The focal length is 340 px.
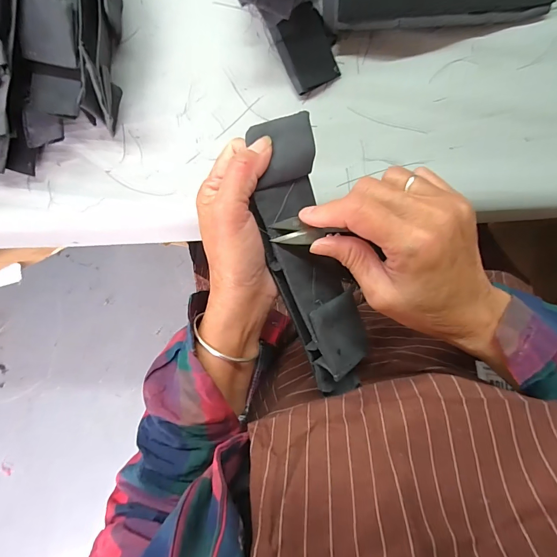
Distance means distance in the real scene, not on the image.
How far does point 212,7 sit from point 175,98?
0.097 metres

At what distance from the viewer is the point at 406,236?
17.8 cm

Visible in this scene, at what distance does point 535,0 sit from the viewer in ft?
0.920

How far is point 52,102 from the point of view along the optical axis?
1.088 feet

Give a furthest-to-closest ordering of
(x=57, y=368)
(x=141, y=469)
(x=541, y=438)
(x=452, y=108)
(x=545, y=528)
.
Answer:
1. (x=57, y=368)
2. (x=452, y=108)
3. (x=141, y=469)
4. (x=541, y=438)
5. (x=545, y=528)

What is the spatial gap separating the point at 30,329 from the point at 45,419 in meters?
0.354

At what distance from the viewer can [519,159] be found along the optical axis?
0.308 m

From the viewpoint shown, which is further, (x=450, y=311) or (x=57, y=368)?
(x=57, y=368)

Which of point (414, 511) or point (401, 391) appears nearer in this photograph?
point (414, 511)

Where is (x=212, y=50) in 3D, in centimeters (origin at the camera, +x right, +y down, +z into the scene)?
(-6.6, -23.0, 33.9)

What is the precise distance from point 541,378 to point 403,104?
254 mm

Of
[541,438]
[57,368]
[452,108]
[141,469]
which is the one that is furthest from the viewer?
[57,368]

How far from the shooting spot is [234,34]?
0.336m

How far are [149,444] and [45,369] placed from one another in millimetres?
1251

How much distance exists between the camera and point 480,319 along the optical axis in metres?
0.205

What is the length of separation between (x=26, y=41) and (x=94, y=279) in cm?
99.1

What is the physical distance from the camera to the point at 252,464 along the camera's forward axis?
189mm

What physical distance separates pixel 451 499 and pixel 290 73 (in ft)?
1.153

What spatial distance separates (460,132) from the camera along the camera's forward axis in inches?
12.15

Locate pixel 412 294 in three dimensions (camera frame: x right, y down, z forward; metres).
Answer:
(0.077, 0.009, 0.195)

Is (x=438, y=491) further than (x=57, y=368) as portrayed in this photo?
No

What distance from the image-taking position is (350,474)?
0.179 meters

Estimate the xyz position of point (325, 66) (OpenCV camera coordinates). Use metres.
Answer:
(0.045, -0.202, 0.318)
